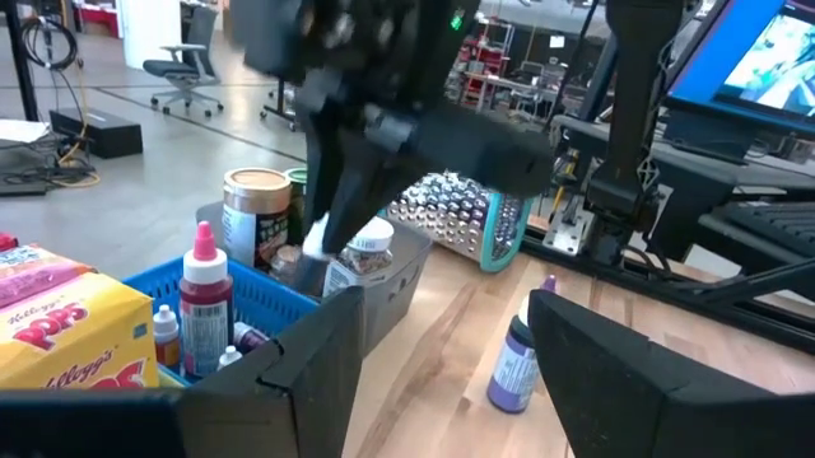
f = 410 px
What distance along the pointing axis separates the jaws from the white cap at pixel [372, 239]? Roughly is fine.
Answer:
About 21 cm
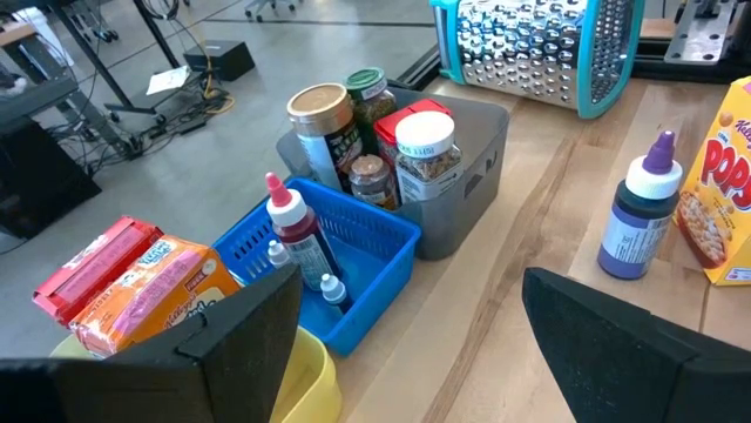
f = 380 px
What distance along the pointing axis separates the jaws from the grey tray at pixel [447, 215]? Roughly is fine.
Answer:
About 18 cm
